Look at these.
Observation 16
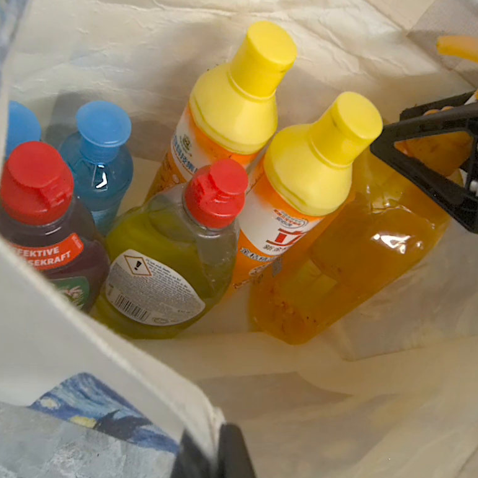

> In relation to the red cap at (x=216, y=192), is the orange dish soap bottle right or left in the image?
Right
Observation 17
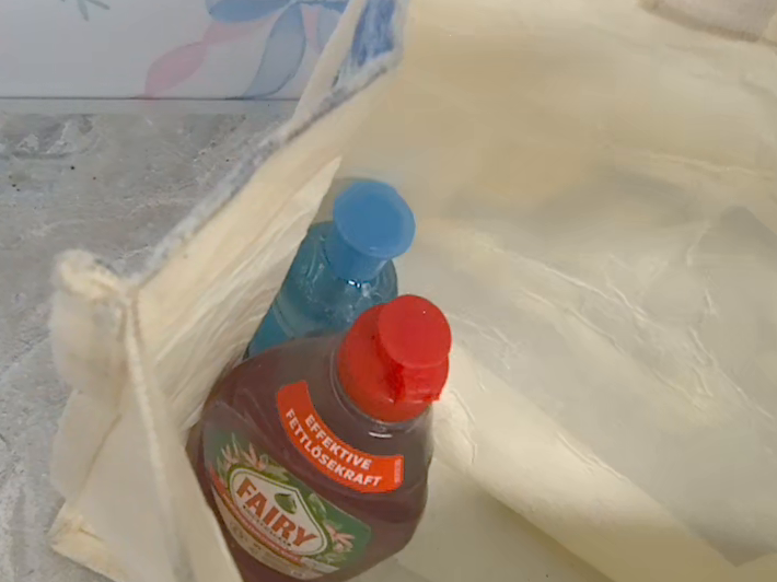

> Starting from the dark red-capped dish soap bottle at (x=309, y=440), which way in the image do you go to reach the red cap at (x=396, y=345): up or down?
Up
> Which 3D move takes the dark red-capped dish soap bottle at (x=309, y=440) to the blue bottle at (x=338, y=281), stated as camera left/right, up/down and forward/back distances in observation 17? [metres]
0.010 m right; 0.046 m up; 0.044 m forward
